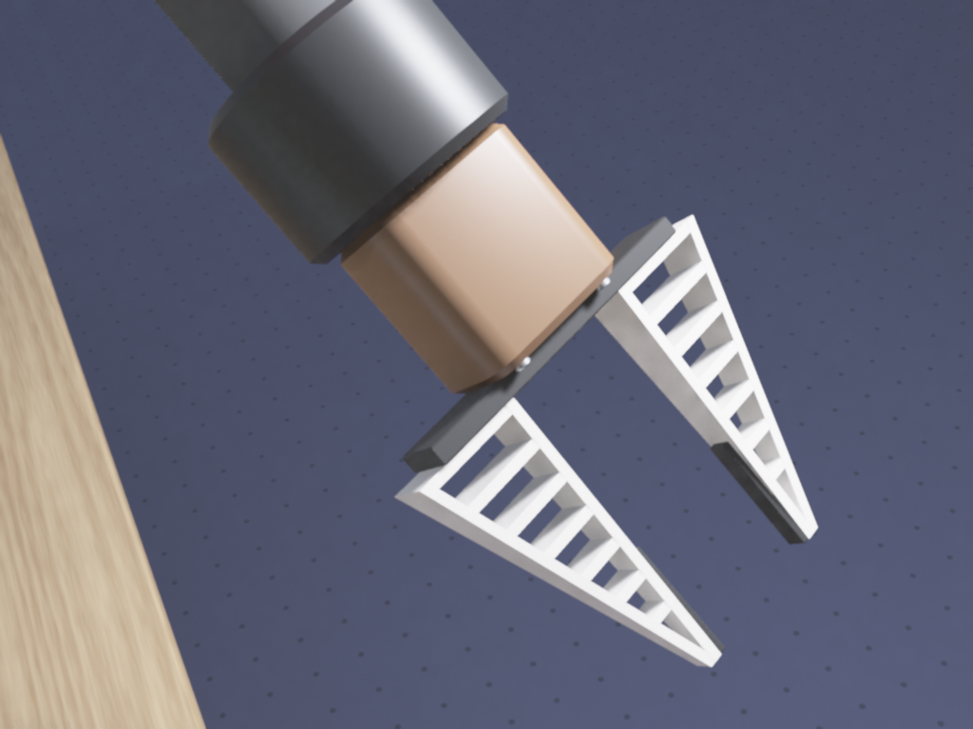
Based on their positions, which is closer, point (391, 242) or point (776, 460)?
point (391, 242)

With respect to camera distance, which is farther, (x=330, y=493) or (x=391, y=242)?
(x=330, y=493)

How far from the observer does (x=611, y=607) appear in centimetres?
30.9

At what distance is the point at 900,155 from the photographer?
77.41 inches

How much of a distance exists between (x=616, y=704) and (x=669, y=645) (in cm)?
90.6

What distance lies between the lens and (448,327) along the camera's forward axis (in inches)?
11.62

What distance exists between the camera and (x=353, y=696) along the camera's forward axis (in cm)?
121.8

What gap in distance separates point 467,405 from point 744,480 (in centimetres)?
9.1

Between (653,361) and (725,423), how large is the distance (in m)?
0.027

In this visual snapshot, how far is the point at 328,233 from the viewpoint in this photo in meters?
0.288

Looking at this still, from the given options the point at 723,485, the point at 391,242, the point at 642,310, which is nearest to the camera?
the point at 391,242

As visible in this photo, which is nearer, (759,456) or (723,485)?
(759,456)

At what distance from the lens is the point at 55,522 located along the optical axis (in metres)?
0.543

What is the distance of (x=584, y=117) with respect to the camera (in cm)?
217.6

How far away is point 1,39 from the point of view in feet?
9.010

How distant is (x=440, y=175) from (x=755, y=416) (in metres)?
0.120

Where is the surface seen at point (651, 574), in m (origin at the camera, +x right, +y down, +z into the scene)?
(0.044, 0.057, 0.315)

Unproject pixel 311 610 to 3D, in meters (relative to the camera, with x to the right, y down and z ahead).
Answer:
(-0.197, 0.277, 1.312)

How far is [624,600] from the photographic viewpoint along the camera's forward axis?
310 millimetres

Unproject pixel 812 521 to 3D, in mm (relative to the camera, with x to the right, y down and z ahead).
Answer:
(96, 46, 343)

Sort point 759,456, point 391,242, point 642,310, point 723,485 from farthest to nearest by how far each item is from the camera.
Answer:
point 723,485 → point 759,456 → point 642,310 → point 391,242

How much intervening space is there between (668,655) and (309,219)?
3.345 feet

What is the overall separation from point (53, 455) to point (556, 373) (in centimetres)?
106.6
